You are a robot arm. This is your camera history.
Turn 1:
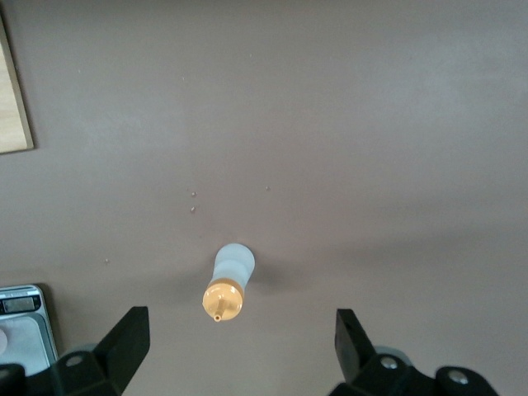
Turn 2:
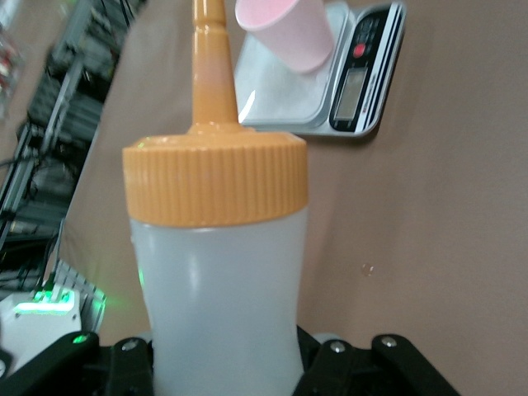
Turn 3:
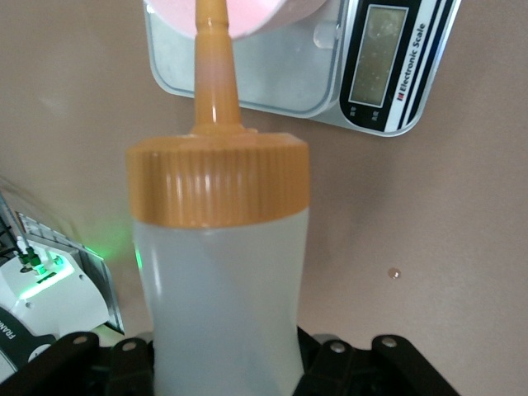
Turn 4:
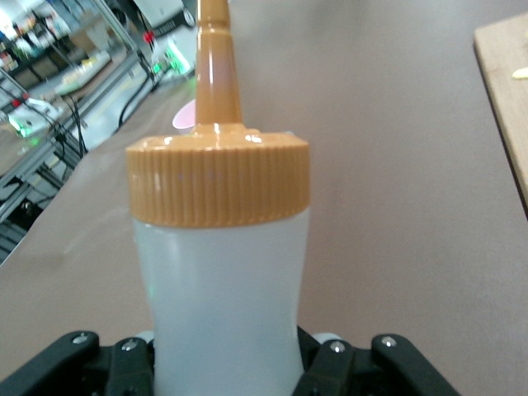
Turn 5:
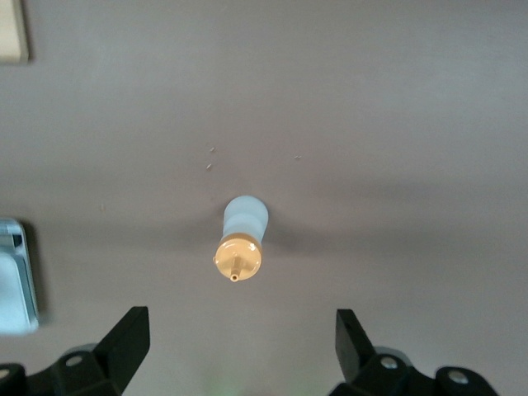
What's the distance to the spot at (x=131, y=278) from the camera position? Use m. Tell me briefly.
Approximately 0.550 metres.
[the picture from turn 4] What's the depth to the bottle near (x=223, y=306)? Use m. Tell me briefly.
I'd say 0.083 metres.
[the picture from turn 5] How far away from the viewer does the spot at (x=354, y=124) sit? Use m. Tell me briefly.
About 0.478 metres.
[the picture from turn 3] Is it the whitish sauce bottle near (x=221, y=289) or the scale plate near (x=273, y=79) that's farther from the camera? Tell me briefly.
The scale plate is further away.
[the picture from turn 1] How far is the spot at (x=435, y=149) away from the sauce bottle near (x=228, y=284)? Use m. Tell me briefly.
They're about 0.410 metres apart.
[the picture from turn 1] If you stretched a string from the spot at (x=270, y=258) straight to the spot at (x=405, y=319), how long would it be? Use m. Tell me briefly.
Straight line: 0.277 metres.
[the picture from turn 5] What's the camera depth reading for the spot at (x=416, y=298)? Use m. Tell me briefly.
About 0.555 metres from the camera.
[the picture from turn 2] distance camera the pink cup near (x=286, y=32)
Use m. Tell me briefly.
I'd say 0.291 metres.
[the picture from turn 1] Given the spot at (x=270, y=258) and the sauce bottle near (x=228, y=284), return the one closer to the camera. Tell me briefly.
It looks like the sauce bottle near (x=228, y=284) is nearer.
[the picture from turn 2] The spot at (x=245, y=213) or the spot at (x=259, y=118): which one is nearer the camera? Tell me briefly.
The spot at (x=245, y=213) is closer.
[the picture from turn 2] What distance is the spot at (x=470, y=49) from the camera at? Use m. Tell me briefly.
0.291 metres.
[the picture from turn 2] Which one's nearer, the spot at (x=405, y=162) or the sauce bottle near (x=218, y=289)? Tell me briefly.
The sauce bottle near (x=218, y=289) is closest.
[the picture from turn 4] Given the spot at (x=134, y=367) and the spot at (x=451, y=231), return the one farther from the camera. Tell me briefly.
The spot at (x=451, y=231), it's more distant.
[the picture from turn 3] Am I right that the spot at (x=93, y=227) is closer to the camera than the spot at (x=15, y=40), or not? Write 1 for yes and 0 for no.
0
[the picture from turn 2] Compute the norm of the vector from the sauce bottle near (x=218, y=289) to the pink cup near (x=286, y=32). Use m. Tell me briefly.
About 0.274 metres.
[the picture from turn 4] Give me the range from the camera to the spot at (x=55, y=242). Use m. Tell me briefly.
It's 0.621 metres away.
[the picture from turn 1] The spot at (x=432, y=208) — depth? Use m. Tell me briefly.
Close to 0.557 metres.
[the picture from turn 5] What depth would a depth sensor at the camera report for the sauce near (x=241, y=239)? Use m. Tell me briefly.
That's 0.371 metres.
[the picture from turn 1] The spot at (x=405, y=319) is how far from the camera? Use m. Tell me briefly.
Somewhere near 0.588 metres.
